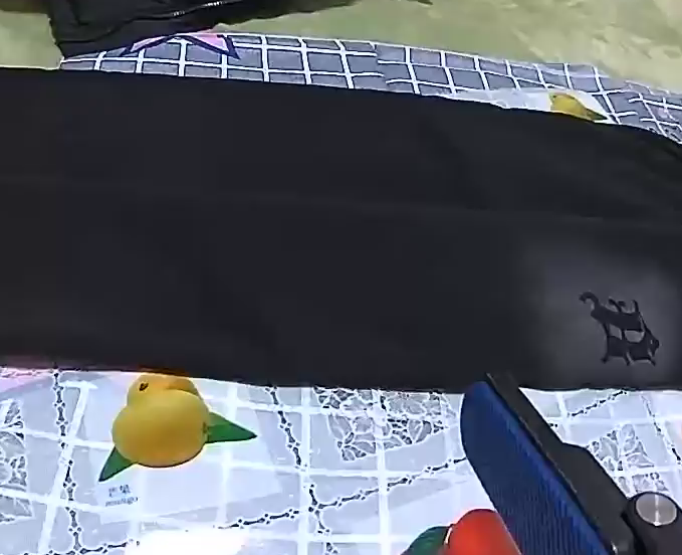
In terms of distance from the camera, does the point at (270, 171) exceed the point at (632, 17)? No.
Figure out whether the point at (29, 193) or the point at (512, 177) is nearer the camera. The point at (29, 193).
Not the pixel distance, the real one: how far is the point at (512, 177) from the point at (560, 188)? 5 cm.
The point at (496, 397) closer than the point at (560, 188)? Yes.
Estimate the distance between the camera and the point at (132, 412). 33 cm.
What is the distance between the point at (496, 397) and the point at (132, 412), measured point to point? 26 cm.
